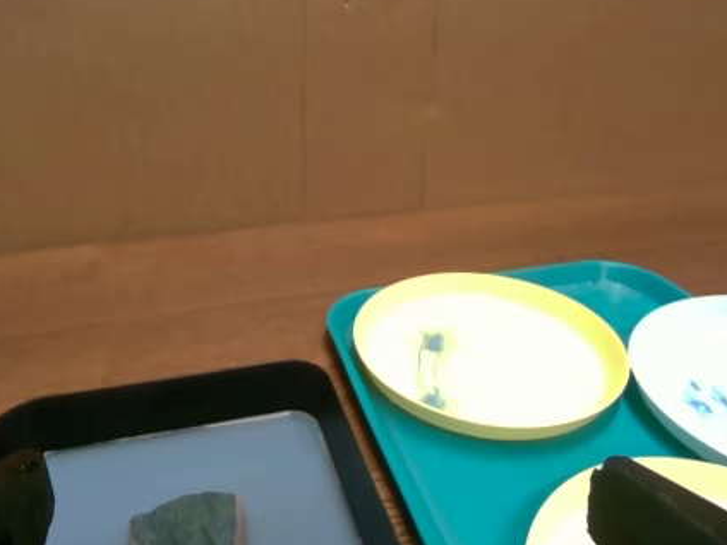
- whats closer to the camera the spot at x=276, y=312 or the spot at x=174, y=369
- The spot at x=174, y=369
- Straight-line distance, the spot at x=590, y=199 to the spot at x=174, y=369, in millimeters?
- About 560 millimeters
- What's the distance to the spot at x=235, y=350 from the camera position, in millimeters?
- About 414 millimeters
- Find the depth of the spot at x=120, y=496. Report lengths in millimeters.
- About 284 millimeters
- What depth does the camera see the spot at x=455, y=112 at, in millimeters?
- About 644 millimeters
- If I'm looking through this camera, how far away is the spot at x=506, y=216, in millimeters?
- About 670 millimeters
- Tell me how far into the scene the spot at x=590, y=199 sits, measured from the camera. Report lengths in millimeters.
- About 724 millimeters
